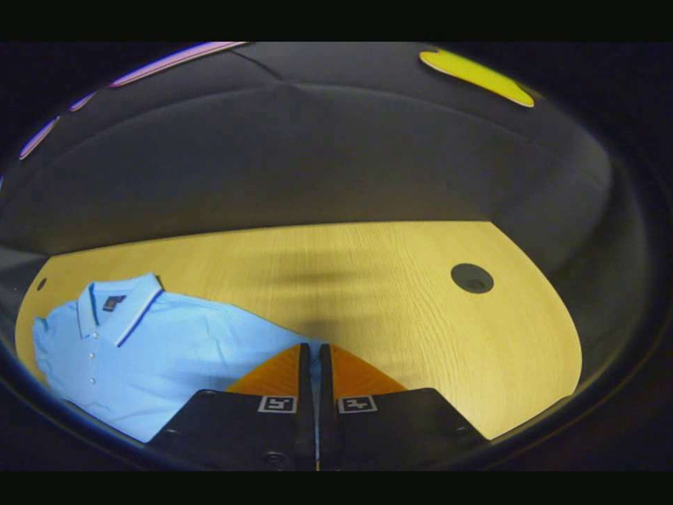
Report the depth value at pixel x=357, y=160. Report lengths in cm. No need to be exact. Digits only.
22

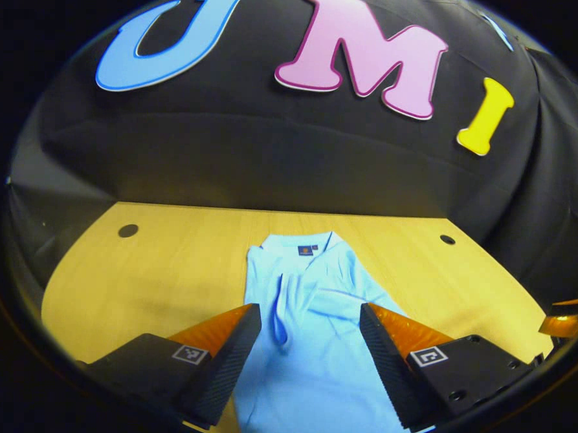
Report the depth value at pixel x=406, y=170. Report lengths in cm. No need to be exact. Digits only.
43

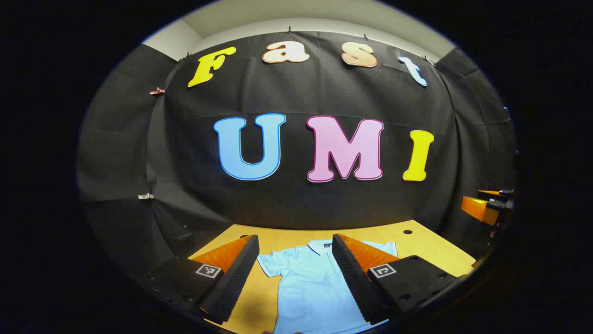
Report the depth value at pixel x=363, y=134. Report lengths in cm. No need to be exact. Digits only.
60

